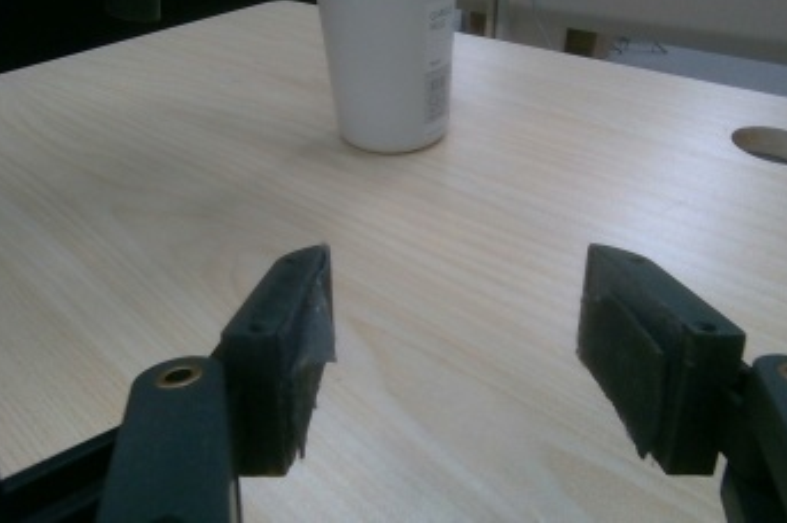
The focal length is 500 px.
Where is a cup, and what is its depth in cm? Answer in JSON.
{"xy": [386, 10], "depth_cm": 23.9}
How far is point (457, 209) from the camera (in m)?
0.25
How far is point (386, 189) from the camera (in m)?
0.27
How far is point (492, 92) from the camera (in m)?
0.37
